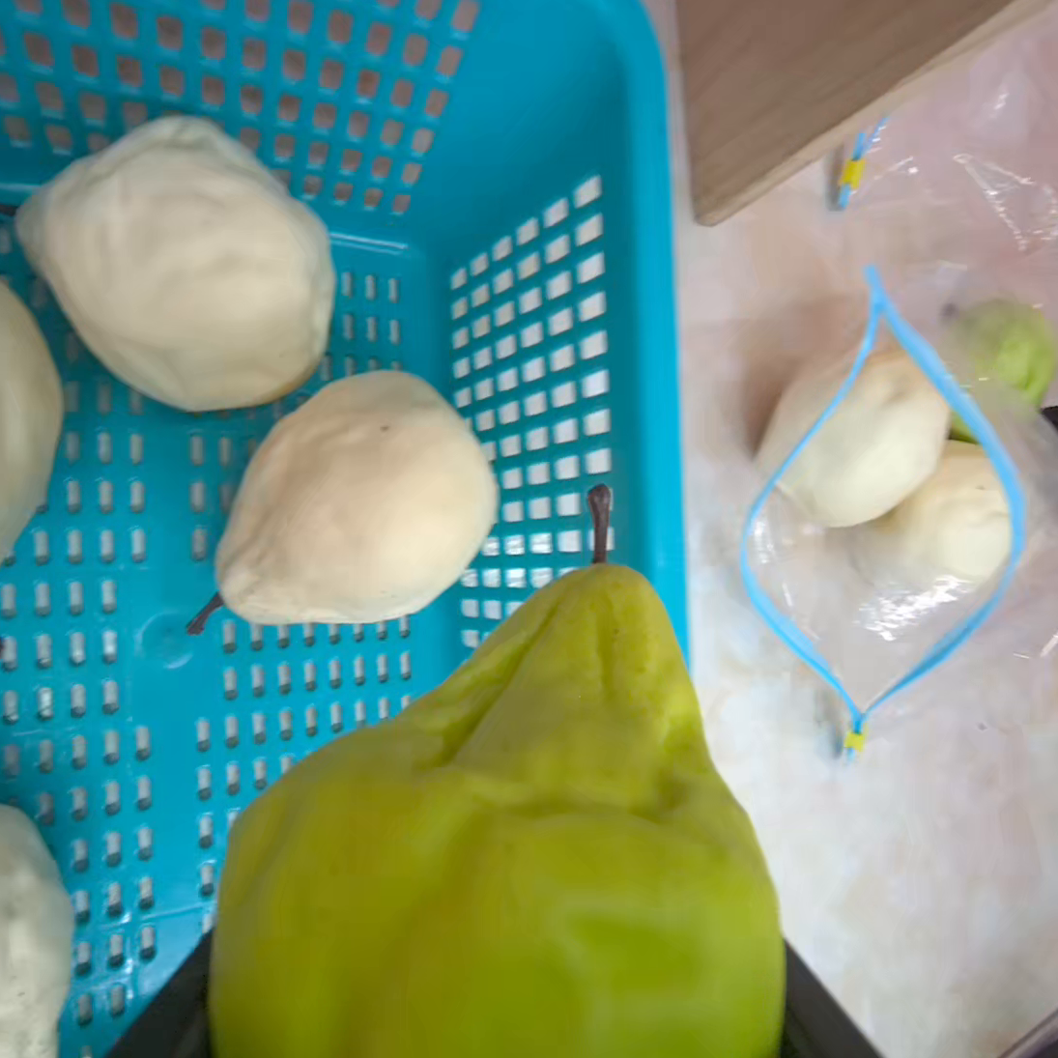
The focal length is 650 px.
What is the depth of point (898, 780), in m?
0.365
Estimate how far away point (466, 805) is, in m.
0.068
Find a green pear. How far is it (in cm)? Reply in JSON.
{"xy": [499, 883], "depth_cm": 6.2}
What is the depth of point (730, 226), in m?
0.327
